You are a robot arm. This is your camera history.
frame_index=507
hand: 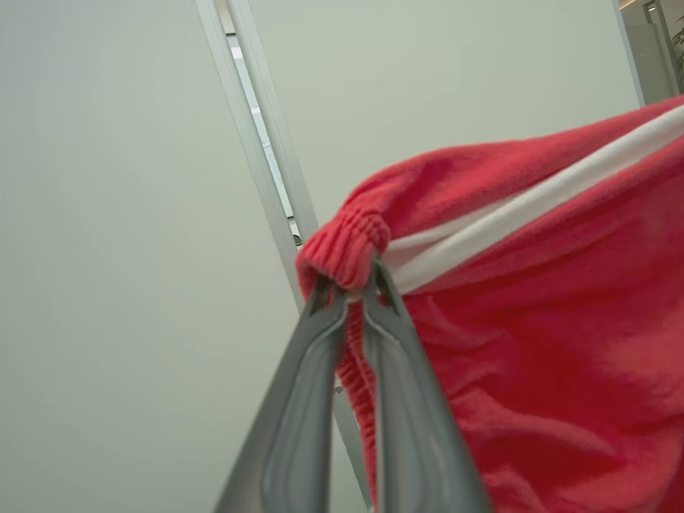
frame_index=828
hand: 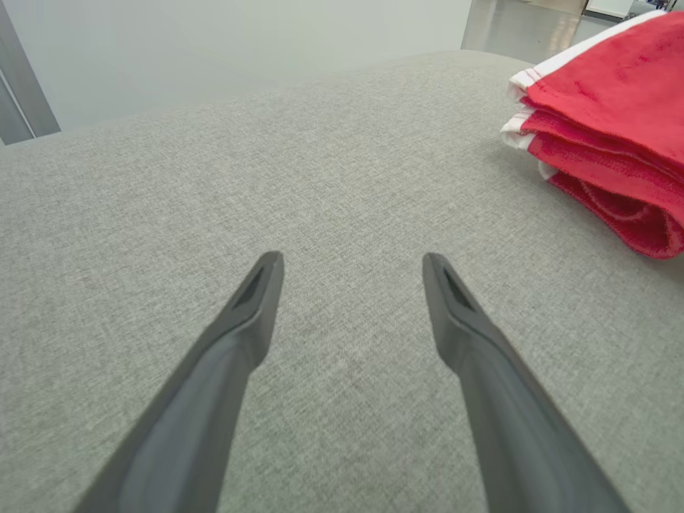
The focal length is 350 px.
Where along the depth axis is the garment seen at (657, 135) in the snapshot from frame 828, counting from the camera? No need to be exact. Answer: Around 173 mm
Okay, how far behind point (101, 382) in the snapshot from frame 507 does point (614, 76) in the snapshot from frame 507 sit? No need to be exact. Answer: Around 252 mm
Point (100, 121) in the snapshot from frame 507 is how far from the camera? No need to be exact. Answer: Around 531 mm
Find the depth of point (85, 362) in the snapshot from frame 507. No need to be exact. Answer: Around 523 mm
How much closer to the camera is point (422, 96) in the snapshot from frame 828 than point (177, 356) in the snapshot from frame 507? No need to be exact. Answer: 232 mm
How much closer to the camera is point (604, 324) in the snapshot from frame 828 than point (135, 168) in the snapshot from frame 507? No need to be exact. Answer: 393 mm
